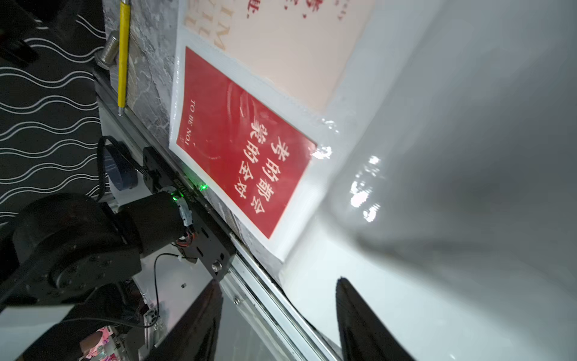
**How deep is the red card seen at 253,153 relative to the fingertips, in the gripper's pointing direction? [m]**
0.085

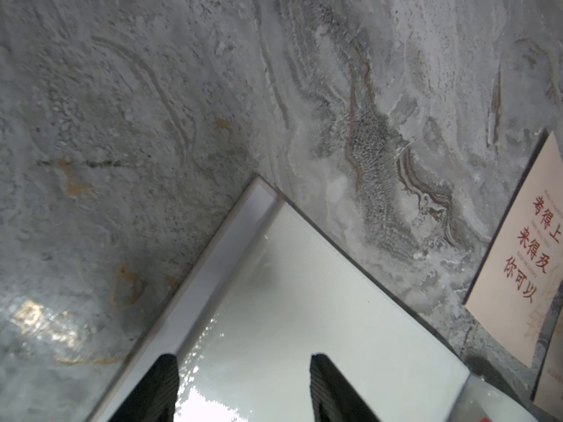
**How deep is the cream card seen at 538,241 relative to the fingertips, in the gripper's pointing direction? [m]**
0.115

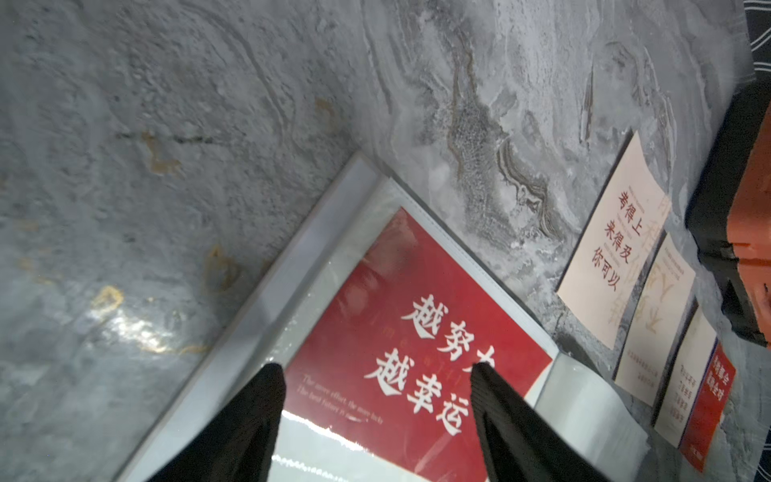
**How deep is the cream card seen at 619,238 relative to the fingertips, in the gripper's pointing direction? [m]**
0.136

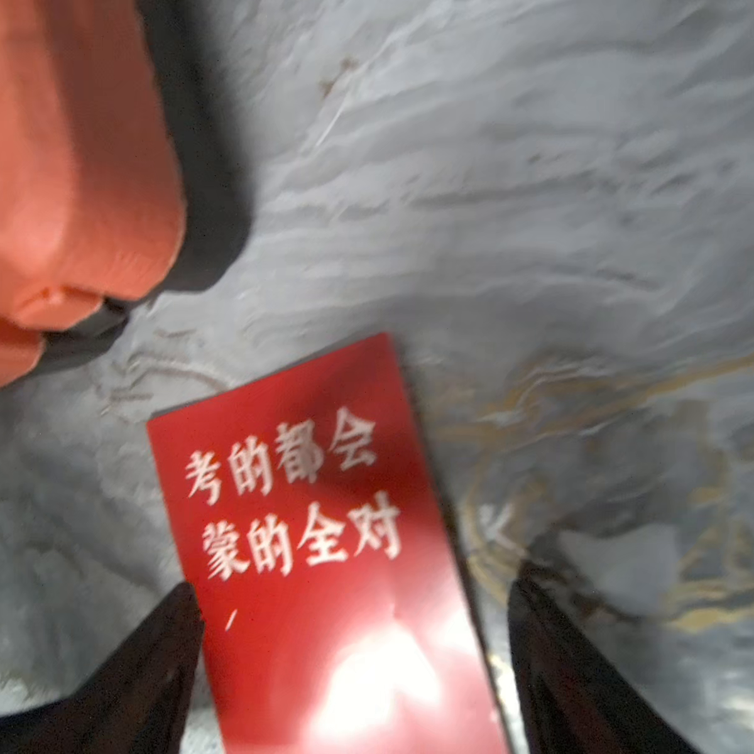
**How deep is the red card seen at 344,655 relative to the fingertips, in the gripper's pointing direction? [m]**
0.009

